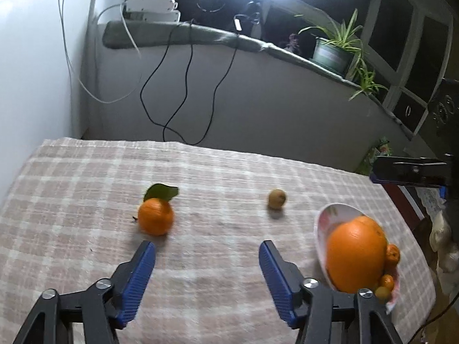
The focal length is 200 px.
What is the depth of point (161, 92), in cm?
47.9
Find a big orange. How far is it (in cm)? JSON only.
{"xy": [357, 256], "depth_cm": 13.6}
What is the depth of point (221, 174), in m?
0.290
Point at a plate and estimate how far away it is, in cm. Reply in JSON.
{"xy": [322, 223], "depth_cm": 22.8}
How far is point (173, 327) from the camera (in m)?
0.140
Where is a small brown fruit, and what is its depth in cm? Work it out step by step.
Position in the image: (277, 198)
Edges: (271, 209), (281, 190)
Size in the image = √((281 - 271)² + (209 - 190)²) = 21 px
Physical size ≈ 2.8 cm
Distance from the camera = focal length · physical size / size in the image = 200 · 2.8 / 21 = 26.7 cm
